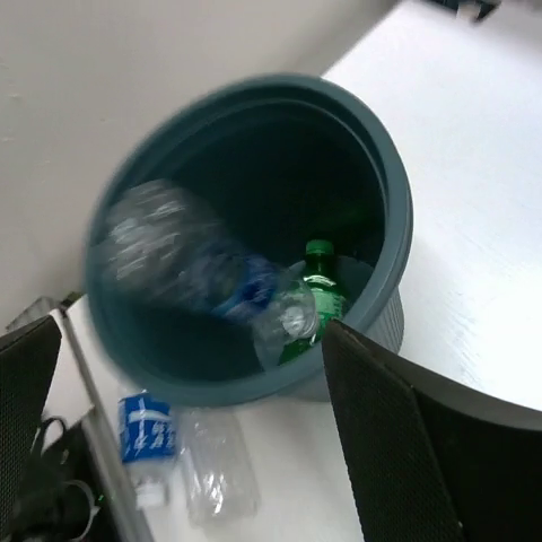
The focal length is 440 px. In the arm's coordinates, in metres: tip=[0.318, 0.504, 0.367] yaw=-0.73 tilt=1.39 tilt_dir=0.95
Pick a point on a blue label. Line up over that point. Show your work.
Blue label: pixel (251, 287)
Spot straight below the gripper: (289, 387)
Offset right in the picture ≈ -0.060 m
Offset up in the picture ≈ 0.112 m
Picture right, in the arm's axes = (cos(yaw), sin(yaw)) = (cos(-0.73), sin(-0.73)) = (0.745, -0.667)
Picture up, in the arm's axes = (-sin(yaw), cos(yaw)) = (0.667, 0.745)
Move = offset right × picture right + offset up × picture up = -0.060 × (0.745, -0.667) + 0.112 × (0.667, 0.745) = (0.030, 0.123) m
Target = tip + move = (0.318, 0.504) + (0.030, 0.123) = (0.348, 0.627) m
Distance to move = √(0.030² + 0.123²) = 0.127 m
Lined up to begin with (within 0.02 m)? 0.127 ≥ 0.02, so no
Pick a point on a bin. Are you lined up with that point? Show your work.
Bin: pixel (391, 169)
Spot straight below the gripper: (289, 387)
Offset right in the picture ≈ 0.069 m
Offset up in the picture ≈ 0.110 m
Picture right, in the arm's axes = (cos(yaw), sin(yaw)) = (cos(-0.73), sin(-0.73)) = (0.745, -0.667)
Picture up, in the arm's axes = (-sin(yaw), cos(yaw)) = (0.667, 0.745)
Move = offset right × picture right + offset up × picture up = 0.069 × (0.745, -0.667) + 0.110 × (0.667, 0.745) = (0.125, 0.036) m
Target = tip + move = (0.318, 0.504) + (0.125, 0.036) = (0.443, 0.540) m
Distance to move = √(0.125² + 0.036²) = 0.130 m
Lined up (within 0.02 m)? 0.130 ≥ 0.02, so no
